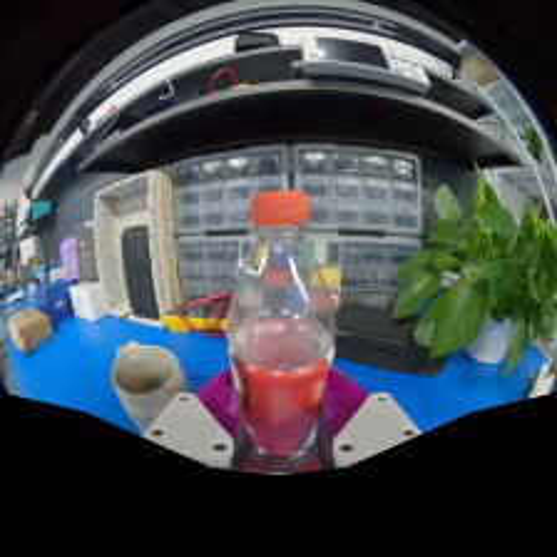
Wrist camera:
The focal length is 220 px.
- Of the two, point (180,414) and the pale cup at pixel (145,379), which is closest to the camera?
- Point (180,414).
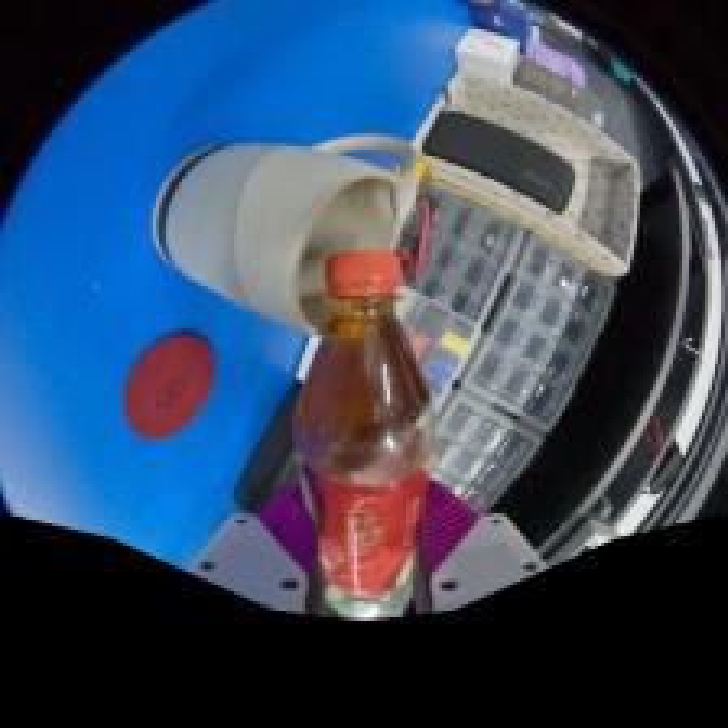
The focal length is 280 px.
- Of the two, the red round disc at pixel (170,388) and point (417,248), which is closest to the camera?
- The red round disc at pixel (170,388).
